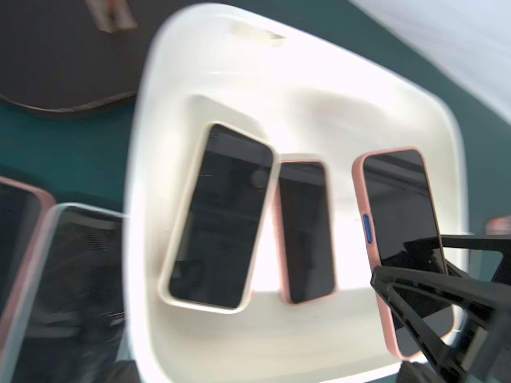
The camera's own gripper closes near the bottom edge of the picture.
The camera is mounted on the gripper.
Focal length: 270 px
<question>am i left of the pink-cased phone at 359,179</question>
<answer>Yep.</answer>
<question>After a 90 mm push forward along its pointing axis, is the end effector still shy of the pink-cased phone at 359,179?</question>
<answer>Yep.</answer>
